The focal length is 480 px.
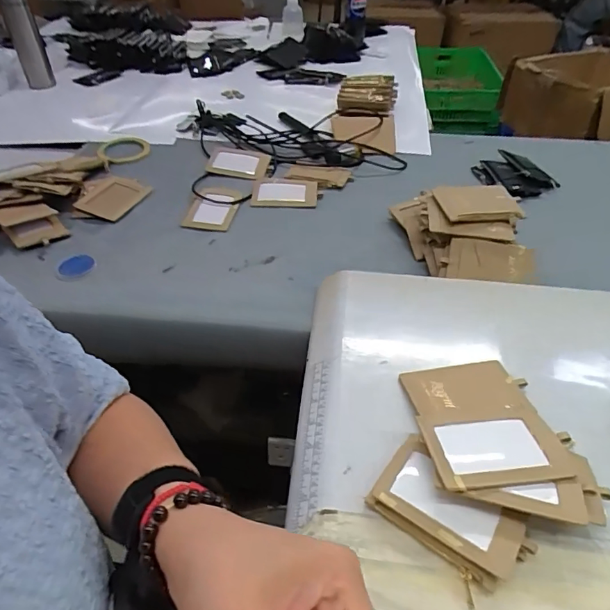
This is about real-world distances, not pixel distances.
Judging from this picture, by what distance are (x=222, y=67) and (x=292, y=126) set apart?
13.09 inches

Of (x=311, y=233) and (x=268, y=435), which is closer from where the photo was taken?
(x=311, y=233)

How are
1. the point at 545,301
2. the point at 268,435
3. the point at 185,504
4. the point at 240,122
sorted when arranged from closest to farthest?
the point at 185,504
the point at 545,301
the point at 268,435
the point at 240,122

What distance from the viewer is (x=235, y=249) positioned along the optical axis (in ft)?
2.268

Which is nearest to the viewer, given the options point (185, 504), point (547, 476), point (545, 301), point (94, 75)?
point (185, 504)

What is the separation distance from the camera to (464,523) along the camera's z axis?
0.365m

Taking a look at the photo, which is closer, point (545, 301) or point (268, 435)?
point (545, 301)

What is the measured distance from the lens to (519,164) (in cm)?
88.3

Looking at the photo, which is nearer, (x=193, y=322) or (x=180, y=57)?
(x=193, y=322)

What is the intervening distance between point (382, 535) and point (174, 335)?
355mm

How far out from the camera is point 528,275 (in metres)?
0.624

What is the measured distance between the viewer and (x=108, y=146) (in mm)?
864

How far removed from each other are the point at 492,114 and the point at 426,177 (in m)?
1.268

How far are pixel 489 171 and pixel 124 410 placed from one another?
770 mm

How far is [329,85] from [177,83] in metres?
0.357

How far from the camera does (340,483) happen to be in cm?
41.1

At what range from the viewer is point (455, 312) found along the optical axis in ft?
1.822

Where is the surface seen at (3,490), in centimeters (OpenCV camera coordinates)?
(-15.1, 9.3, 23.8)

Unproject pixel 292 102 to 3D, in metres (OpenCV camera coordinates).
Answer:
(-0.031, -0.488, 1.146)

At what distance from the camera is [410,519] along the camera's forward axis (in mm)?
372

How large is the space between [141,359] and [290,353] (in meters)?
0.200

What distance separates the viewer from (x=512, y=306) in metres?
0.572

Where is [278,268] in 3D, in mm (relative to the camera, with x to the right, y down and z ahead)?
(-38, -51, 667)
